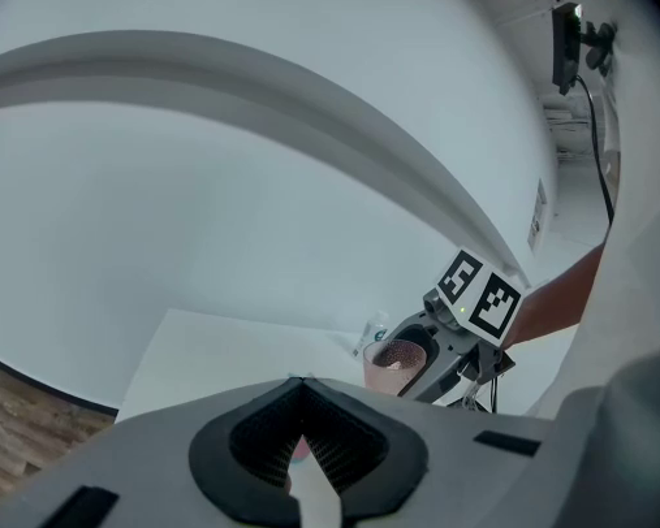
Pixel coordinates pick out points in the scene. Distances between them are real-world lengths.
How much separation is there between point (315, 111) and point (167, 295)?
0.773 m

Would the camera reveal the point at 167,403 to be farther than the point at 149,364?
No

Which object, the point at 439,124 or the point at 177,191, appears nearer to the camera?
the point at 177,191

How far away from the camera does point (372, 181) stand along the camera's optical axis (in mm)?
718

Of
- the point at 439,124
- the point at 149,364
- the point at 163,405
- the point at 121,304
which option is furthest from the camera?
the point at 439,124

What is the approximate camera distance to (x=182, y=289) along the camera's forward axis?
20.34 inches

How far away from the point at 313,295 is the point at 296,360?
0.917ft

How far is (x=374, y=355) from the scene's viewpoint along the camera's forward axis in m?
0.253

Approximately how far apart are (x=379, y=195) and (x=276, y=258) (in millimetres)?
452

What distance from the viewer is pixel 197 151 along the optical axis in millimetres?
454

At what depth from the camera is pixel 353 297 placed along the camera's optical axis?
0.806 m

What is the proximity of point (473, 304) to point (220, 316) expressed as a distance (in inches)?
24.45

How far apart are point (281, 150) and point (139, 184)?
1.436ft

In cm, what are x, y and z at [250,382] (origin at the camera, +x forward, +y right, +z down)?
(34.7, -16.4, 25.2)

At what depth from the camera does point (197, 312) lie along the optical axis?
1.655 feet

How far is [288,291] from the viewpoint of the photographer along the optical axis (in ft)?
2.220

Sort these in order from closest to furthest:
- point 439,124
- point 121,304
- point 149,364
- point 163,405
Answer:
point 163,405, point 149,364, point 121,304, point 439,124

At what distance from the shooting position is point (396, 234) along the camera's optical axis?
82.2cm

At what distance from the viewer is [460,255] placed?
209 millimetres

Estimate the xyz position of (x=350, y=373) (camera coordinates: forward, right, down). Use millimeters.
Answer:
(519, 67, 316)

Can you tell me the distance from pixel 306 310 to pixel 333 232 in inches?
12.11

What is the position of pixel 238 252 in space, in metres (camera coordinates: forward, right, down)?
(0.573, -0.283, -0.039)

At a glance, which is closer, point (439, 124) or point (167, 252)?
point (167, 252)
